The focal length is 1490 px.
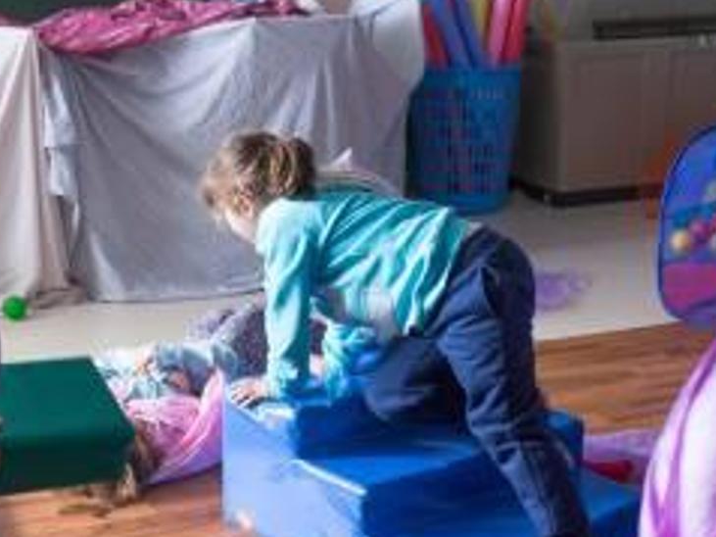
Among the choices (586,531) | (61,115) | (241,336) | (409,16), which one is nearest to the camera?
(586,531)

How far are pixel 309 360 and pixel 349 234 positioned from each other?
8.9 inches

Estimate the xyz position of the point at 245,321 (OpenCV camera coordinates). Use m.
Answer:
(-0.23, 0.11, 2.99)

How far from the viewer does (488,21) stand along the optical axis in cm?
461

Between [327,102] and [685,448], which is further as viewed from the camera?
[327,102]

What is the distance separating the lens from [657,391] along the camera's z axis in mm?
3135

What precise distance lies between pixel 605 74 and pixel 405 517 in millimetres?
2873

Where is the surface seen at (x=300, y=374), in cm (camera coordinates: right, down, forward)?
(-9, 16, 227)

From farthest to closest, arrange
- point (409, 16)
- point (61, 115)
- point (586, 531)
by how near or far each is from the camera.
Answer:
1. point (409, 16)
2. point (61, 115)
3. point (586, 531)

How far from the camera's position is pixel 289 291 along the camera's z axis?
218 cm

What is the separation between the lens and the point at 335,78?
389cm

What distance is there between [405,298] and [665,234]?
85cm

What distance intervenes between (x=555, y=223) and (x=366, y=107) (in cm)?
89

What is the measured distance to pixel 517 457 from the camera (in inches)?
82.0

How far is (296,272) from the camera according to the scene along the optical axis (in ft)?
7.10

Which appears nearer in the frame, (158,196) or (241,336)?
(241,336)

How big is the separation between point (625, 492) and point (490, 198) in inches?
97.9

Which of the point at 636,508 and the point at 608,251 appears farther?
the point at 608,251

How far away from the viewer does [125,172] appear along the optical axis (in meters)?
3.73

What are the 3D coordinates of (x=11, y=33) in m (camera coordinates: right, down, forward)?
(-0.82, -0.56, 3.52)

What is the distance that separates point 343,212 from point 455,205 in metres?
2.59

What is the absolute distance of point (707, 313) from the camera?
2.84 meters

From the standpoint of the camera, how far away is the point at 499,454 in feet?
6.92
